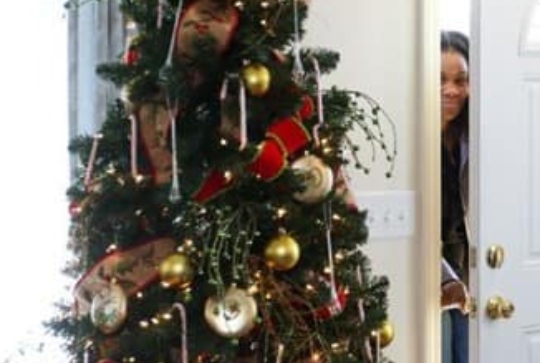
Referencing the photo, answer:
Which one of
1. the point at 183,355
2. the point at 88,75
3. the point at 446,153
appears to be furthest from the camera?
the point at 446,153

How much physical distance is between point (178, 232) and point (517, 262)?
143cm

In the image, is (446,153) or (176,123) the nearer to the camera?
(176,123)

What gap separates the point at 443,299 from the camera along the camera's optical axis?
370cm

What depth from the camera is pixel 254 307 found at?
2349mm

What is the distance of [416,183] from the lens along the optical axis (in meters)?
3.50

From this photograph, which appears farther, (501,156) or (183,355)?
(501,156)

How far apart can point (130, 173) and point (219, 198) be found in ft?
0.63

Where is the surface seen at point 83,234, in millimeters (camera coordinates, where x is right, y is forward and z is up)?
(-369, 2538, -106)

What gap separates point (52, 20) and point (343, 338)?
1143 millimetres

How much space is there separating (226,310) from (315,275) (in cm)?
26

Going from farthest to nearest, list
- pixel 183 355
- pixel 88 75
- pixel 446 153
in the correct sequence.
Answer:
pixel 446 153
pixel 88 75
pixel 183 355

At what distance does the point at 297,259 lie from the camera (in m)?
2.45

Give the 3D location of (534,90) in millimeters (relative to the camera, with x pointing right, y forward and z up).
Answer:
(765, 3590, 265)

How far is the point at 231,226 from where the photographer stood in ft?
7.92

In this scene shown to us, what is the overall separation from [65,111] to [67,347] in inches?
30.2

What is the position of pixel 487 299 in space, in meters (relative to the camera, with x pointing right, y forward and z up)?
(0.62, 3.53, -0.33)

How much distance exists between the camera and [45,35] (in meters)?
3.12

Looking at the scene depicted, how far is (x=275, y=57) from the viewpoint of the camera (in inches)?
99.0

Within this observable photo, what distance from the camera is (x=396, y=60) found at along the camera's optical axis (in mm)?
3482

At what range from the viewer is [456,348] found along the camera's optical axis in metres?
4.27

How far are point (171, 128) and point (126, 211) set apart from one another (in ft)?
0.61

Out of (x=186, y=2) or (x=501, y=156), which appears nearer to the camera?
(x=186, y=2)
